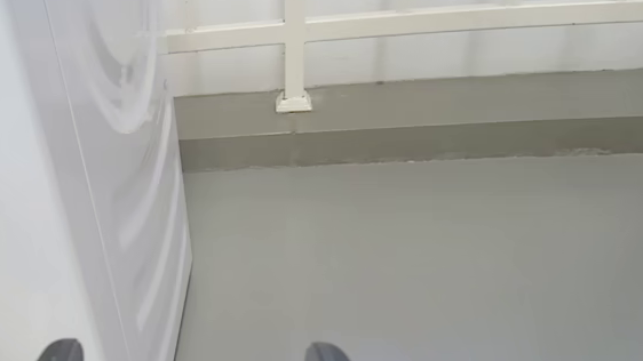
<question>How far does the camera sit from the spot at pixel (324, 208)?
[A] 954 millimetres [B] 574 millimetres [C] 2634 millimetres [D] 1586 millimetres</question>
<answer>[A] 954 millimetres</answer>
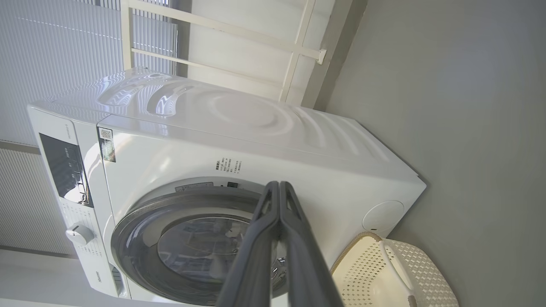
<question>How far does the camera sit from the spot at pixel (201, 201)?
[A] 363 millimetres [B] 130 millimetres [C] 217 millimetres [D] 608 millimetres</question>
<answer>[A] 363 millimetres</answer>
